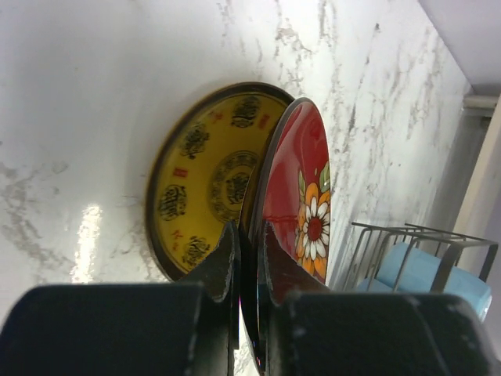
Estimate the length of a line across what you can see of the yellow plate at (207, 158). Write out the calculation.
Real size ≈ 12.7 cm
Edges: (161, 267), (246, 83)
Size in pixels = √((246 − 161)² + (267 − 83)²) = 203 px
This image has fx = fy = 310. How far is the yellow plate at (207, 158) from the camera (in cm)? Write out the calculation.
Depth = focal length × real size ÷ size in pixels = 310 × 12.7 ÷ 203 = 19.4 cm
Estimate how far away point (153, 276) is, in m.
0.199
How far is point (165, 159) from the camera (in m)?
0.177
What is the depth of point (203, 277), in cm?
8.0
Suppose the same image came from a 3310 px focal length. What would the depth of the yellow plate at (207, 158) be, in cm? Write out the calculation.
Depth = focal length × real size ÷ size in pixels = 3310 × 12.7 ÷ 203 = 207.1 cm
